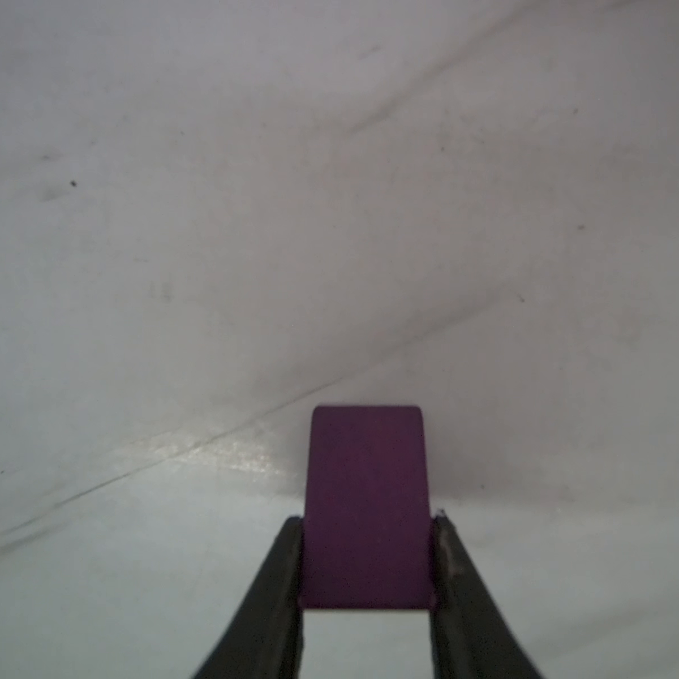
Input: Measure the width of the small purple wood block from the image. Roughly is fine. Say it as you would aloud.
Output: Three centimetres.
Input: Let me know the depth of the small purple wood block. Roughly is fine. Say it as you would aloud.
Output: Nine centimetres.
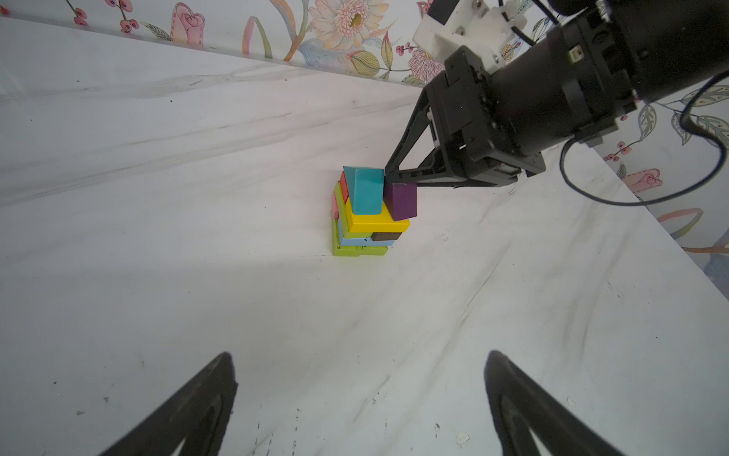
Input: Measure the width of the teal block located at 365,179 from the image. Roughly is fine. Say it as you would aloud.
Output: Three centimetres.
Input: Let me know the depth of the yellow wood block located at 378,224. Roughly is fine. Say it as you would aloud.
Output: Twenty-five centimetres.
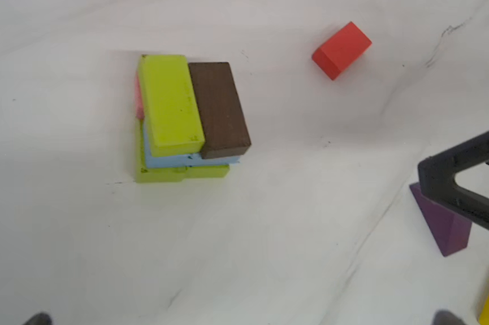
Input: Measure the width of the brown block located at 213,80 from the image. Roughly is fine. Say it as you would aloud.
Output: Three centimetres.
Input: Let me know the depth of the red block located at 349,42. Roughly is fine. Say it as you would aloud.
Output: Thirty-six centimetres.
